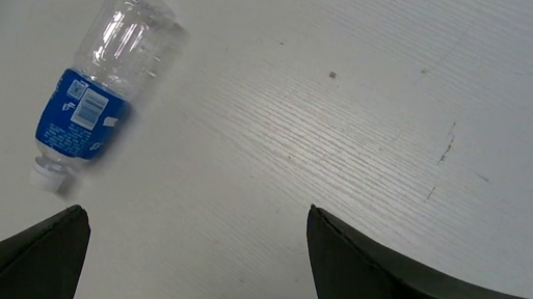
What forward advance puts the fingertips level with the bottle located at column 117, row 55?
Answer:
That'd be 256 millimeters.
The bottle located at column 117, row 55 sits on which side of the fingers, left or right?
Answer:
left
